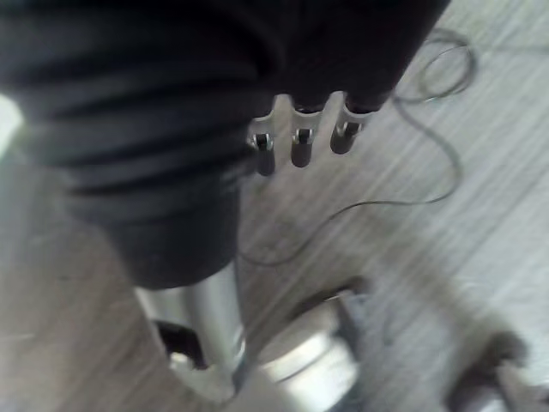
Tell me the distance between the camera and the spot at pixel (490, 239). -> 20.0 in.
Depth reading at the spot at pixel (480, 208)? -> 20.6 in.
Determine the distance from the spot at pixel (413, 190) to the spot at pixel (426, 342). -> 12.2 in.
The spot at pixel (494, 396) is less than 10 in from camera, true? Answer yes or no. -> No.
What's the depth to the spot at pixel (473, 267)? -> 20.0 in.
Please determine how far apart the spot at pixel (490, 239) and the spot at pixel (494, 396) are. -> 11.2 in.
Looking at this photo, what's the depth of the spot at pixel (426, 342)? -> 20.1 in.
